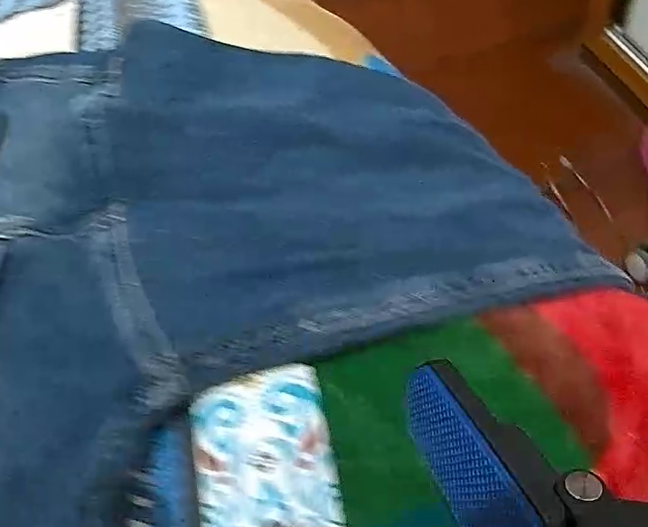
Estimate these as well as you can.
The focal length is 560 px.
(1) Find the blue denim jacket. Give the pixel, then the depth in cm.
Solution: (258,192), 24.6 cm
(2) Is distance camera to the spot at (163,167) smaller than 40 cm?
Solution: Yes
(3) Is the spot at (86,229) nearer to the camera than the spot at (274,351), or the other way round?
Solution: The spot at (274,351)
